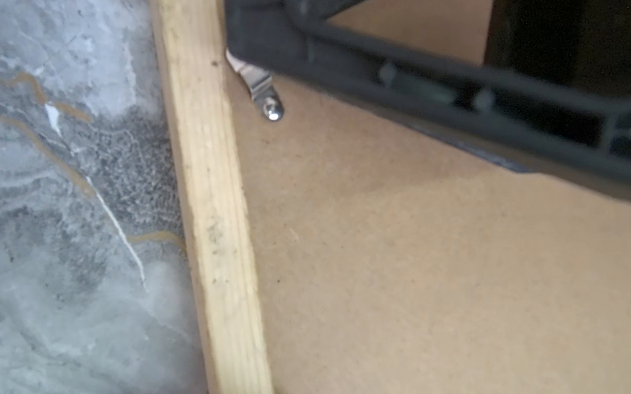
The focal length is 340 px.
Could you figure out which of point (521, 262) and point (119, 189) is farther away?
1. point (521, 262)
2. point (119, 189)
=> 1
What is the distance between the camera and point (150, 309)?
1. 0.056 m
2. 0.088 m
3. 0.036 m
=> 2
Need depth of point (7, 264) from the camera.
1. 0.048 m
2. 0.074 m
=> 2
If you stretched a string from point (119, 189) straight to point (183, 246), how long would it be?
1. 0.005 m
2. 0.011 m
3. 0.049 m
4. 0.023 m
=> 4
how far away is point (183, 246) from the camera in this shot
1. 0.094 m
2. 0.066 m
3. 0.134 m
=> 1
